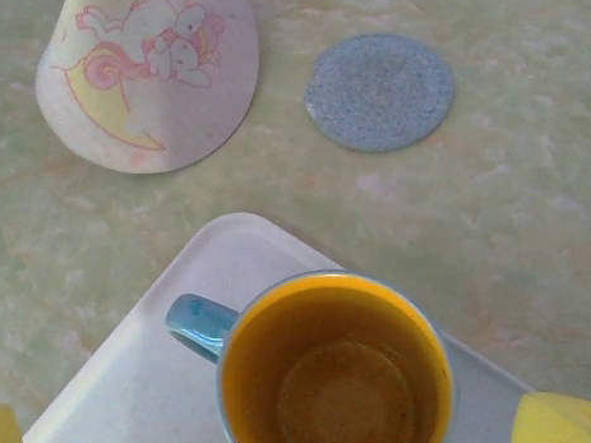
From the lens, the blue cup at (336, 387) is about 27.8 centimetres away.
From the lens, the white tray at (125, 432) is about 28.8 centimetres away.
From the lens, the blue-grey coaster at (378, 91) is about 37.2 centimetres away.
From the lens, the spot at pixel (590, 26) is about 37.9 centimetres away.
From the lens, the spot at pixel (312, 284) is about 19.8 centimetres away.
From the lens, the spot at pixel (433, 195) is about 33.4 centimetres away.
